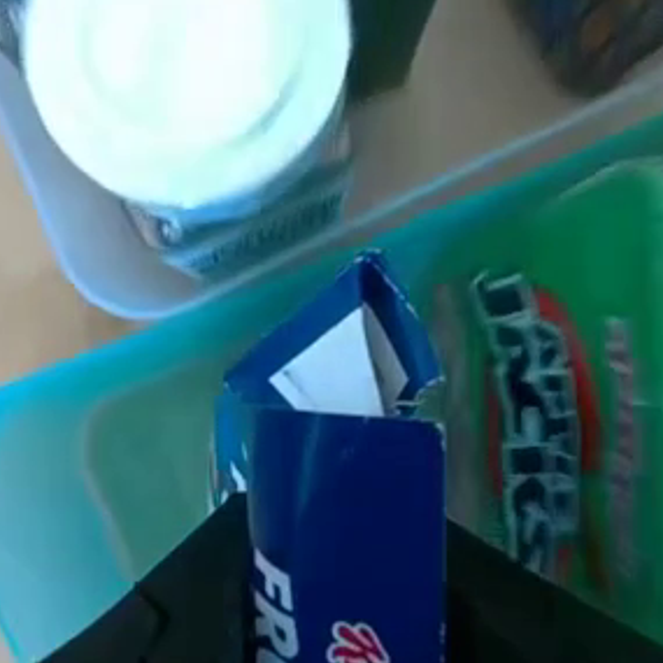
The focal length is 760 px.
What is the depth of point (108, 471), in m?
0.22
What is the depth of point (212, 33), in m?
0.10
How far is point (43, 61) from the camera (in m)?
0.10
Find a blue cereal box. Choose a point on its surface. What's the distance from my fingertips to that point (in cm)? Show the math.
Where the fingertips would meet: at (330, 528), depth ≈ 10.9 cm
Blue cereal box: at (324, 447), depth ≈ 7.1 cm
Ahead = object depth - fingertip depth = 7.1 - 10.9 = -3.8 cm
Right of the fingertips ≈ -0.4 cm
Down from the fingertips ≈ -1.4 cm
Straight-line distance = sqrt(ahead^2 + right^2 + down^2) = sqrt((-3.8)^2 + (-0.4)^2 + (-1.4)^2) = 4.1 cm
